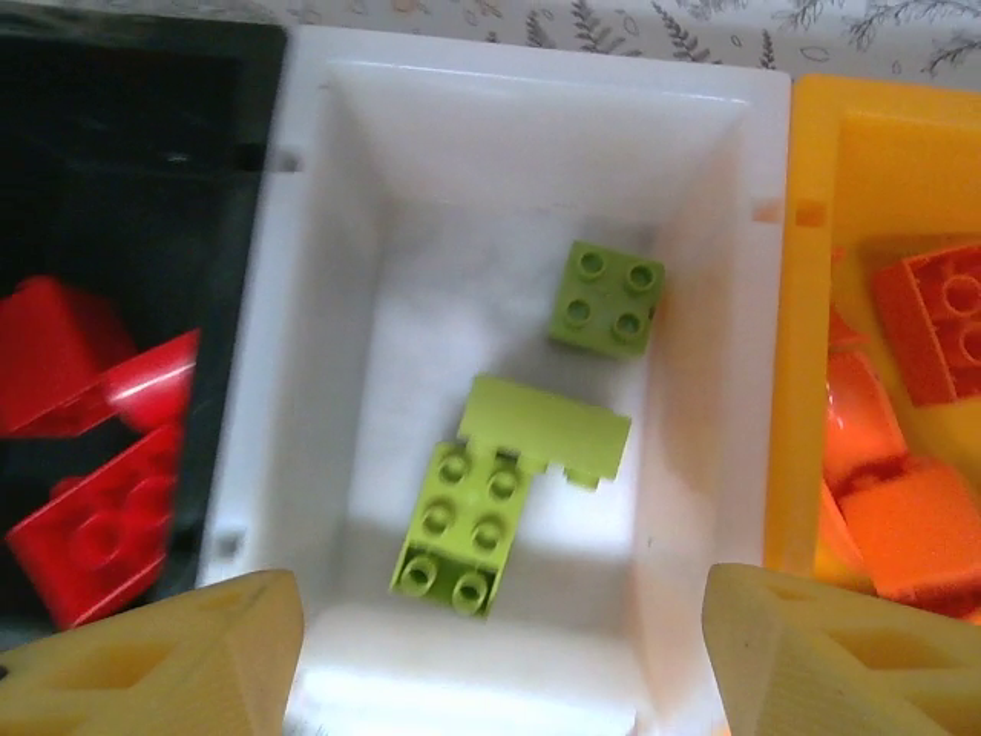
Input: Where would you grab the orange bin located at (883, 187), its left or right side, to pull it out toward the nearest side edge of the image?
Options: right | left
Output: right
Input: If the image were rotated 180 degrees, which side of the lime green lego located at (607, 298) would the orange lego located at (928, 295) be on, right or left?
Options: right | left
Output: left
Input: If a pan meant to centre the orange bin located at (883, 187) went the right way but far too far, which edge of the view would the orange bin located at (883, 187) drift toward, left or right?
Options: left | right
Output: left
